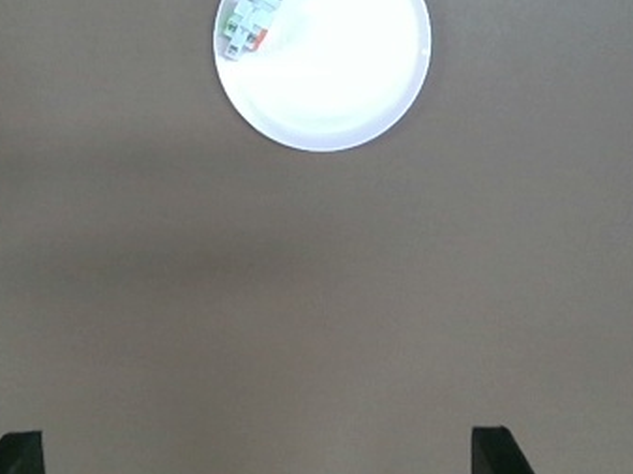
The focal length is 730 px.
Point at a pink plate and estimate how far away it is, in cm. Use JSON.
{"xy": [324, 42], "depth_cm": 62.7}
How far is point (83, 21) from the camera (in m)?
0.64
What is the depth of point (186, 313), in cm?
68.2
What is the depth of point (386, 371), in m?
0.68
